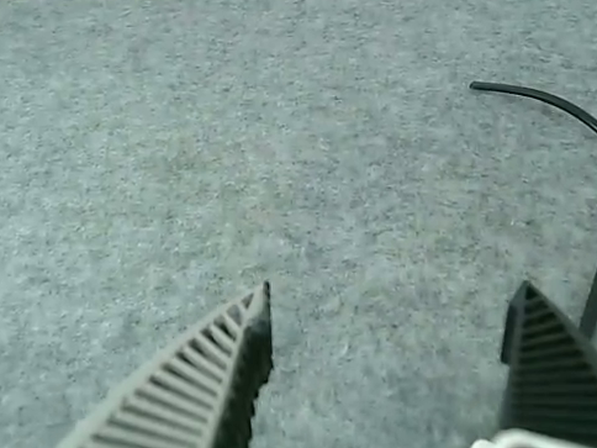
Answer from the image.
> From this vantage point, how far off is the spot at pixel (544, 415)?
3 in
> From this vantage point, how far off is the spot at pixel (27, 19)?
16 in
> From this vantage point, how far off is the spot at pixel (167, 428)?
3 in
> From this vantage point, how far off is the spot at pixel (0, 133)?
13 in
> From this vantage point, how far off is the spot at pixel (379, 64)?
13 in
